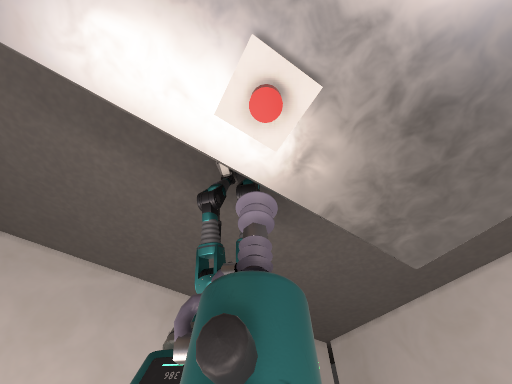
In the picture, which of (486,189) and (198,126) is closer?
(198,126)

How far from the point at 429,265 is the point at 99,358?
289.3 cm

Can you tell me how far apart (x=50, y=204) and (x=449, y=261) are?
11.186 feet

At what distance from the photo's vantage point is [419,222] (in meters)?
0.471

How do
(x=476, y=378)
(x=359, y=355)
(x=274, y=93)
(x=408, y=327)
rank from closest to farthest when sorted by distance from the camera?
(x=274, y=93) < (x=476, y=378) < (x=408, y=327) < (x=359, y=355)

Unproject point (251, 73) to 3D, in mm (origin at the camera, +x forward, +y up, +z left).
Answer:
(300, 169, 6)

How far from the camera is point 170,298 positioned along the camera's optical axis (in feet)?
7.370

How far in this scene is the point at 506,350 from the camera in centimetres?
155.3

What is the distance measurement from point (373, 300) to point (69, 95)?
3.087 m

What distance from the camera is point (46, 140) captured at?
1377mm

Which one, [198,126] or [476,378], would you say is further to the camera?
[476,378]

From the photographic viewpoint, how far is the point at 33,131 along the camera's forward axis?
1346 mm

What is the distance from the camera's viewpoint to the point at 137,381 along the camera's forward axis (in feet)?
1.467

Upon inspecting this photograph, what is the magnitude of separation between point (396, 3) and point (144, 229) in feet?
6.530

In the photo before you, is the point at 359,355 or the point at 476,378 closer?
the point at 476,378

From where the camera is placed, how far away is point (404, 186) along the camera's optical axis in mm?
421

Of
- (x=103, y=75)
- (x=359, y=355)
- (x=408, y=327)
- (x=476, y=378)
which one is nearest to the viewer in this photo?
(x=103, y=75)

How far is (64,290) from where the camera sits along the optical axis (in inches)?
72.41

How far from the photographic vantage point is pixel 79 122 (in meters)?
1.300

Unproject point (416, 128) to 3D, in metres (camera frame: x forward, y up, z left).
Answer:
(0.357, 0.108, -0.273)

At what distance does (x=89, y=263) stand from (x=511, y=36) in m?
2.839

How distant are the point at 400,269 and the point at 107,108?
2628 millimetres

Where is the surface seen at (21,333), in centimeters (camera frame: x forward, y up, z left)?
(154.4, -104.0, 172.4)
